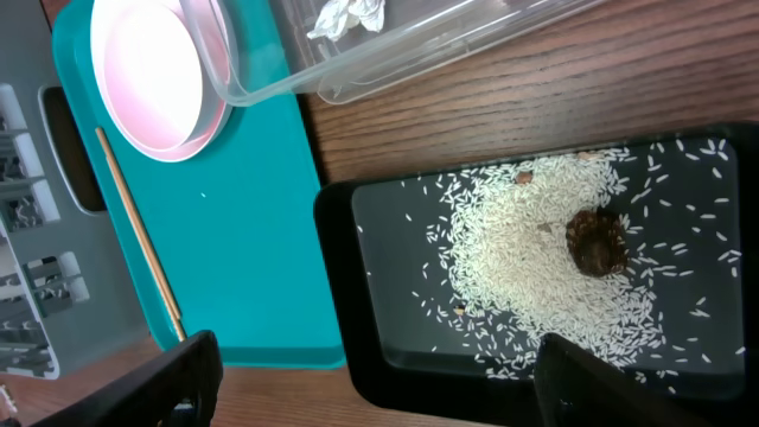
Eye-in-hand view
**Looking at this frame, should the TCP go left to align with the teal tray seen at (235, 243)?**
yes

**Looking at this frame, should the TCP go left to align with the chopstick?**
yes

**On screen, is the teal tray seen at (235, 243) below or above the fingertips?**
above

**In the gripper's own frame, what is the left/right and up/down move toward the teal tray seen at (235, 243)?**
left: 5.7 in and down: 4.8 in

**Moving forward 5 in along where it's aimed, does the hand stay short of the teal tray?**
yes

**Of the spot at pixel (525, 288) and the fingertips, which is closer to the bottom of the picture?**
the fingertips

